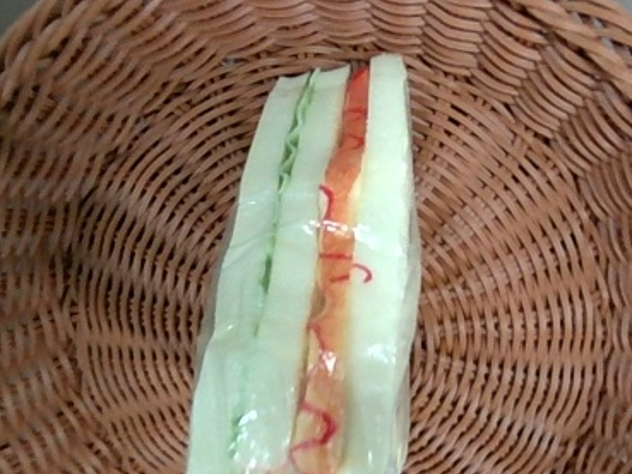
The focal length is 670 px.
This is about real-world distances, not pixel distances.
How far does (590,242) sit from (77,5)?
0.19 m

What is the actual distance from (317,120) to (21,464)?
17.8 centimetres

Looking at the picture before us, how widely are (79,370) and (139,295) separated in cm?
4.6

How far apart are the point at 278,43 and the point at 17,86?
0.09 metres

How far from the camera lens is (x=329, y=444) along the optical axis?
0.16 m

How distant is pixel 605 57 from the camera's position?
0.19 meters

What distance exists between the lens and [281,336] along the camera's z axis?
0.17m

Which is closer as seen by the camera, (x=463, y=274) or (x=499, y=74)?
(x=499, y=74)

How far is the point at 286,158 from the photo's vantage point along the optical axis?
21.0 cm

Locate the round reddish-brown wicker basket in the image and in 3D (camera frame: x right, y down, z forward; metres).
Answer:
[608,283], at (0.111, 0.017, 0.242)

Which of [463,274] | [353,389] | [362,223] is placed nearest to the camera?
[353,389]

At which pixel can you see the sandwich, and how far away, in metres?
(312,312), 0.171 metres

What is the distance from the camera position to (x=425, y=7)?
0.711 ft

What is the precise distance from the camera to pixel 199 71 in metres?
0.25

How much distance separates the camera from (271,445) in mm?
154

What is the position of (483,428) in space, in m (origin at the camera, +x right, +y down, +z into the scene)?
(0.068, 0.078, 0.260)

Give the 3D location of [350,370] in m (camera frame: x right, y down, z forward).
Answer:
(0.009, 0.034, 0.166)

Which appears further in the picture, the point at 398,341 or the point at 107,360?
the point at 107,360

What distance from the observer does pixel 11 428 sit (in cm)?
26.5
